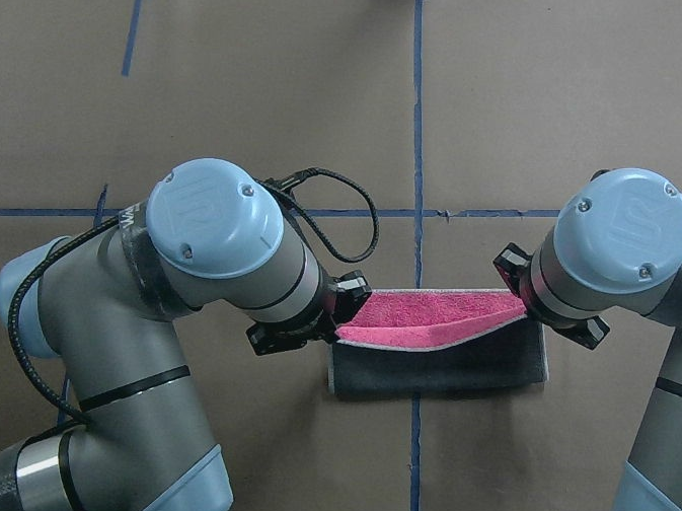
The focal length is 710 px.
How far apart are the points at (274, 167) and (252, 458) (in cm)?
37.2
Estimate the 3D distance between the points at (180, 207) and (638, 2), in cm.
82.0
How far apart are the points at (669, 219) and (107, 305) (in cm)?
36.2
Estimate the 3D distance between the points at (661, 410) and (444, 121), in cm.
58.5
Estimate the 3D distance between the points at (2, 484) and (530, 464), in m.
0.51
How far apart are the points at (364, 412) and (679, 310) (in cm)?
43.8
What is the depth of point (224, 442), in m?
0.80
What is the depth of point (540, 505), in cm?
77.2
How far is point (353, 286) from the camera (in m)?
0.68
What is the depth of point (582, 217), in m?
0.43
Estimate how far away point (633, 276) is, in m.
0.42
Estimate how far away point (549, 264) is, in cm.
50.9
